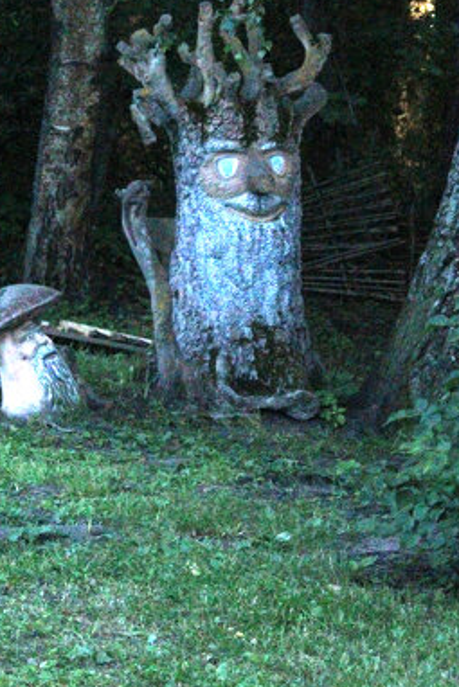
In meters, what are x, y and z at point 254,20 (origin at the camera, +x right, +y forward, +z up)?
(0.16, 12.05, 1.98)

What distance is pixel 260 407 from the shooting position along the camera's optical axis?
1154 cm

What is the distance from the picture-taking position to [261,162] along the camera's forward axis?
1174 cm

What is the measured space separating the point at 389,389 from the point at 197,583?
13.2 ft

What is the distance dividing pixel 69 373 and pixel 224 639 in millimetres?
4828

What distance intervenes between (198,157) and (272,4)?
26.8 ft

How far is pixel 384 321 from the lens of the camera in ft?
64.1

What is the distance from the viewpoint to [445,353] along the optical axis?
435 inches

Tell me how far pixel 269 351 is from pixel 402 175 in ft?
33.3

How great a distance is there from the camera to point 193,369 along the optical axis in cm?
1178

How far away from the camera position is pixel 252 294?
38.5 ft

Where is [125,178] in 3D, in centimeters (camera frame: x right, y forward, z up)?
(-119, 2239, 187)

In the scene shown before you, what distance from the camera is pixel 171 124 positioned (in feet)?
39.4

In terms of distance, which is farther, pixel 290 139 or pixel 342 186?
pixel 342 186

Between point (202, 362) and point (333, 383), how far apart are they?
912mm

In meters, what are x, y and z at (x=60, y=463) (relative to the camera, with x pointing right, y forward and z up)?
(-0.85, 9.89, -0.60)

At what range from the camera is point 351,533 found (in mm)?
8579

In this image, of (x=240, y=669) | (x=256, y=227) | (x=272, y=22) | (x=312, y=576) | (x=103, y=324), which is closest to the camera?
(x=240, y=669)

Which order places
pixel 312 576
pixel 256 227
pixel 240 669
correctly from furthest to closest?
pixel 256 227
pixel 312 576
pixel 240 669

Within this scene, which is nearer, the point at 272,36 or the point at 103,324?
the point at 103,324

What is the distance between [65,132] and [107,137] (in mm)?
1011

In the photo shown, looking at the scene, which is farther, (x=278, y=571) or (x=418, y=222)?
(x=418, y=222)

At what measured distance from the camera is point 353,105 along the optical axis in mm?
20524
